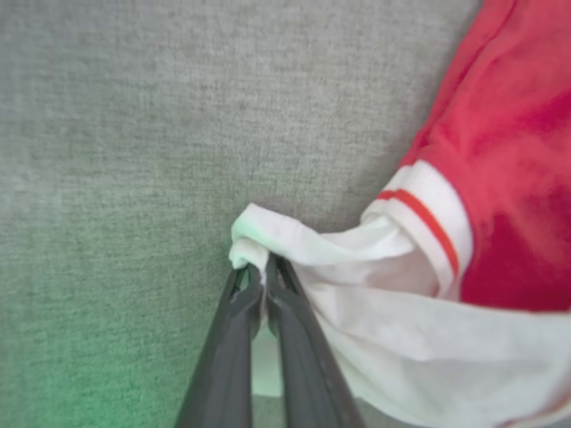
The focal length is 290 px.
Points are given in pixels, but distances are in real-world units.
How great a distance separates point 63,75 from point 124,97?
0.060 ft

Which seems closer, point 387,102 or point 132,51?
point 132,51

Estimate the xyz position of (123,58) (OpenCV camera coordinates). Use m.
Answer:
(-0.048, -0.046, 0.082)

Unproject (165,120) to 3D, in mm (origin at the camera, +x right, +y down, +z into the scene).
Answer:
(-36, -28, 86)

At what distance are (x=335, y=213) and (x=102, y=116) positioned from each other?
0.080 meters

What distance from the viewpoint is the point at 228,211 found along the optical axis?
0.301ft

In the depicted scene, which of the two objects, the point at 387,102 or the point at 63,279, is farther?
the point at 387,102

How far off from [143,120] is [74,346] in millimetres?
72

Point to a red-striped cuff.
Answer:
(430,219)

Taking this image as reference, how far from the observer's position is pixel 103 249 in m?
0.084

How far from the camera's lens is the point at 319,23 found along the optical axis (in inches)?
3.75

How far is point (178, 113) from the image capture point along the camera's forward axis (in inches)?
3.40

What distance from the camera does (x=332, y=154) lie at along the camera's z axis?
99 mm

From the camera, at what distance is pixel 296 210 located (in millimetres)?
98

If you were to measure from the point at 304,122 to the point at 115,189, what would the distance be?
0.062 meters

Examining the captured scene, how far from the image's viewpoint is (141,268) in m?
0.087

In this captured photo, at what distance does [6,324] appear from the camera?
80mm
